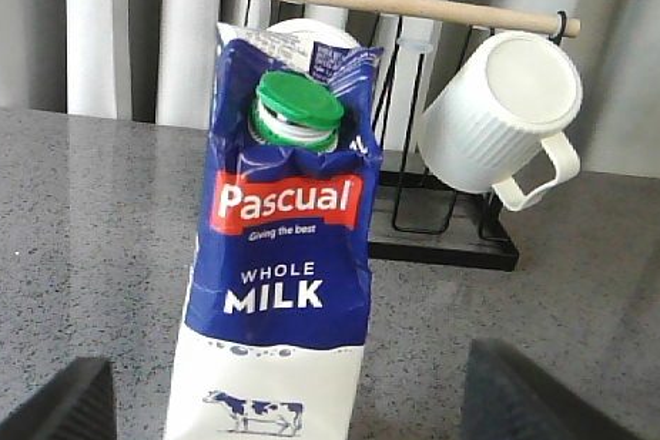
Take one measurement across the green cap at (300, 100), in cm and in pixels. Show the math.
Real size ≈ 2.9 cm
Endpoints: (261, 80), (340, 120)
Size in pixels = √((340 - 261)² + (120 - 80)²) = 89 px
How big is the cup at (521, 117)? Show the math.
Real size ≈ 11.6 cm
Endpoints: (460, 190), (570, 59)
Size in pixels = √((570 - 460)² + (190 - 59)²) = 171 px
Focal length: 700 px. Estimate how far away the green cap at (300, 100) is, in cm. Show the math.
Depth = focal length × real size / size in pixels = 700 × 2.9 / 89 = 22.8 cm
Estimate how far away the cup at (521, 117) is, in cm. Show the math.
Depth = focal length × real size / size in pixels = 700 × 11.6 / 171 = 47.5 cm
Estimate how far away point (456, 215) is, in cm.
58.4
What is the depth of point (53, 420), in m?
0.089
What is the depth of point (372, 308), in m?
0.461
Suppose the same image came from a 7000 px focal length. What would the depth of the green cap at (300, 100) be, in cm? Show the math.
Depth = focal length × real size / size in pixels = 7000 × 2.9 / 89 = 228.1 cm
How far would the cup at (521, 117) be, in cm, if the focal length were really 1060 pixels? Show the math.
Depth = focal length × real size / size in pixels = 1060 × 11.6 / 171 = 71.9 cm
